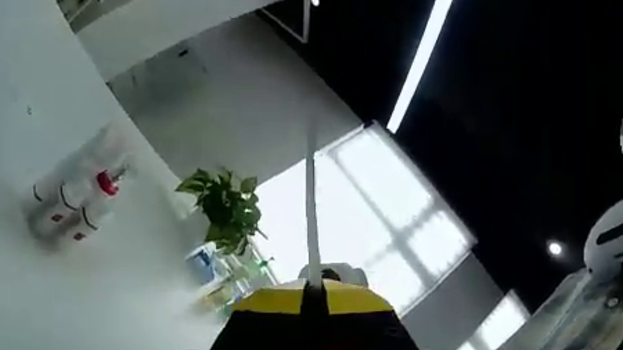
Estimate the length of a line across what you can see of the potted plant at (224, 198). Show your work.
Physical size ≈ 31.4 cm
Opposite edges: (210, 173), (248, 239)
Size in the image = √((248 − 210)² + (239 − 173)²) = 76 px
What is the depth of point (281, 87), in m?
3.219
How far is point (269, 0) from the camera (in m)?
2.889
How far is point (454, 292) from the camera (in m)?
2.275
